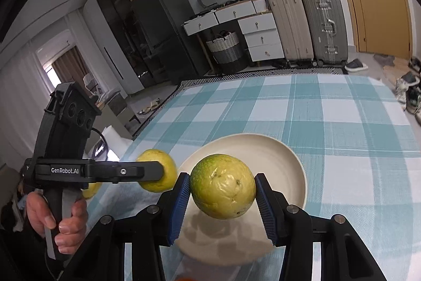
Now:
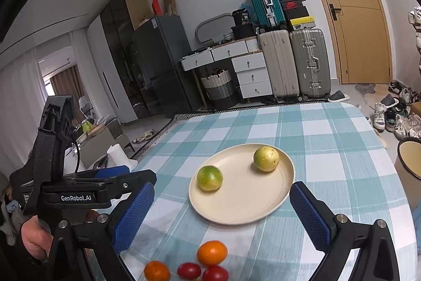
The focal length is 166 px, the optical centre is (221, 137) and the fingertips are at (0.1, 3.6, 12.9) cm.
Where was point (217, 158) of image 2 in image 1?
[205, 152]
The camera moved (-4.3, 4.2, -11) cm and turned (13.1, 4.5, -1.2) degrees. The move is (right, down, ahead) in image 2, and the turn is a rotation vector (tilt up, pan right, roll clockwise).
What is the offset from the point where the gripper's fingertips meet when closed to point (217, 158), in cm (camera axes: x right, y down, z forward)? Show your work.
In image 1: (205, 152)
Lens distortion: small
Without the rotation = (205, 152) rotated by (-13.1, -4.5, 1.2) degrees = (190, 192)
Parallax in y = 192 - 158 = 34 px
Pixels from centre = 192 - 137 = 55 px
Depth = (focal length · move down - pixels from centre · move ahead) / parallax = (166 · 4.2 - 55 · (-11)) / 34 = (697.2 - (-605)) / 34 = 1302.2 / 34 = 38.3 cm
Right of the camera = (x - centre x) · depth / focal length = (217 - 221) · 38.3 / 166 = -0.9 cm
Down from the camera = (y - centre y) · depth / focal length = (158 - 137) · 38.3 / 166 = 4.8 cm
From the fingertips = (right, down, depth) - fingertips = (-0.9, 4.8, 38.3) - (0.1, 3.6, 12.9) = (-1.0, 1.2, 25.4) cm
If I closed now, would that point be between the fingertips? no
